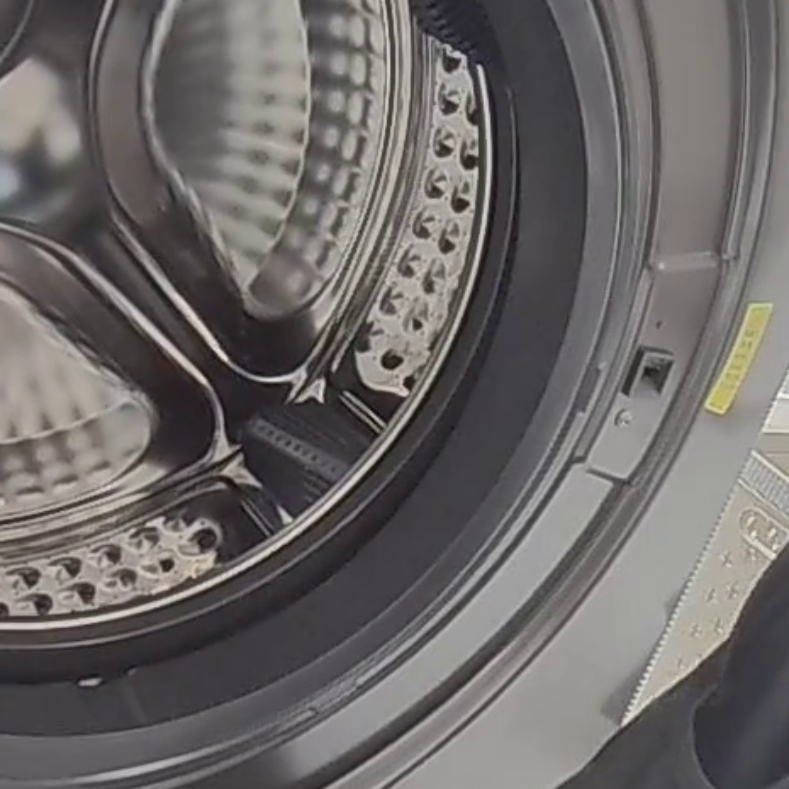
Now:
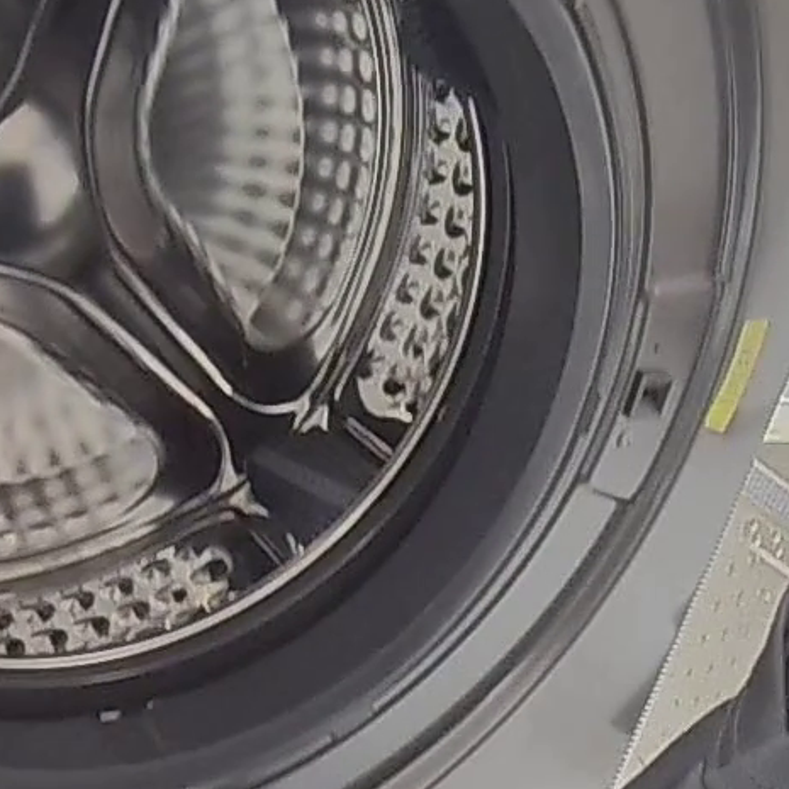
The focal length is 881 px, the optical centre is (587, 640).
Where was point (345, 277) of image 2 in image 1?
[346, 249]
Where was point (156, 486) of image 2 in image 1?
[148, 453]
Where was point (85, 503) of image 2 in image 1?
[76, 468]
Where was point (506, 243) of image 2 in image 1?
[510, 215]
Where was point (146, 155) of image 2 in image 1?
[150, 116]
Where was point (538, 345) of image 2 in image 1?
[540, 319]
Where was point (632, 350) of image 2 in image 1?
[633, 327]
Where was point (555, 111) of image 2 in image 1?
[565, 77]
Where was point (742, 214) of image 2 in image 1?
[752, 195]
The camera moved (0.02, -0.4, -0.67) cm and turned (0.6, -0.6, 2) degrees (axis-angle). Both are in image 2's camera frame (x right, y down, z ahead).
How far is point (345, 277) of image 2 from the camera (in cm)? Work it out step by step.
Same point in image 1: (346, 249)
Lens distortion: too large to triangulate
Depth by eye: about 55.9 cm
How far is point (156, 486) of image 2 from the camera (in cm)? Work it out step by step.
Same point in image 1: (148, 453)
Lens distortion: too large to triangulate
Depth by eye: about 54.8 cm
